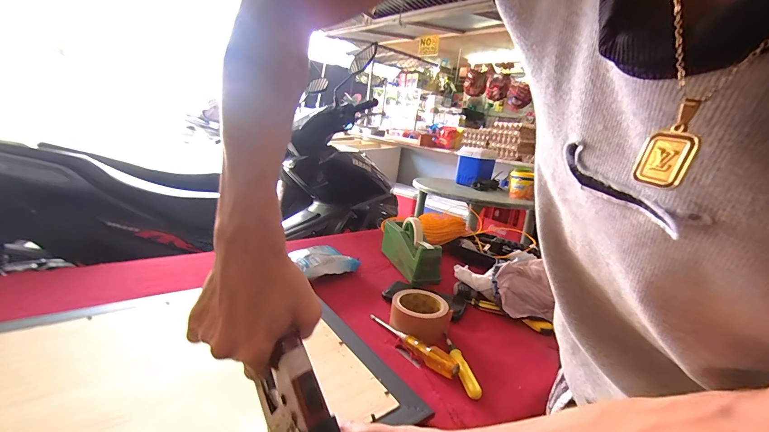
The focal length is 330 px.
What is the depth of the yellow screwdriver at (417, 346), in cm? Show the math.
Edge pixels: (370, 315), (457, 373)
Real size across the view ≈ 17.1 cm
Size in pixels = √((457 - 370)² + (373 - 315)²) = 105 px
Depth = focal length × real size / size in pixels = 330 × 17.1 / 105 = 53.7 cm
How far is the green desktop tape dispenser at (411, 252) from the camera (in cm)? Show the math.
Edge pixels: (386, 219), (437, 284)
Real size across the view ≈ 20.6 cm
Size in pixels = √((437 - 386)² + (284 - 219)²) = 83 px
Depth = focal length × real size / size in pixels = 330 × 20.6 / 83 = 81.9 cm
